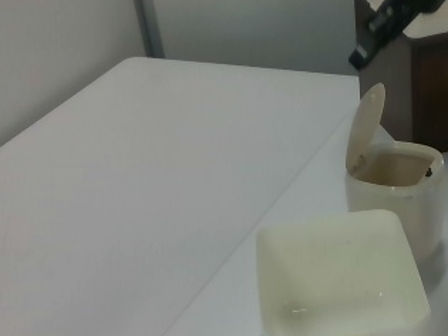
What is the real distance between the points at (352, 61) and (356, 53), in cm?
1.5
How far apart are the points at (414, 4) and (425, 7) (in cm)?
1.4
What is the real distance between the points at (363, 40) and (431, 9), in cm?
9.7
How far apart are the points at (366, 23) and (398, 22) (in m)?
0.048
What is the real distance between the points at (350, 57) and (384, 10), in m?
0.098
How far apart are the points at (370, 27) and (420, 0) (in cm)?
6.6
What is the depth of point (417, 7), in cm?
102.5
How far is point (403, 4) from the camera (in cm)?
102.5
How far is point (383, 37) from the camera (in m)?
1.081
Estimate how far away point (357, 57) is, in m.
1.116
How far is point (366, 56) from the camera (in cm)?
111.6
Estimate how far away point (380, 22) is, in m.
1.036
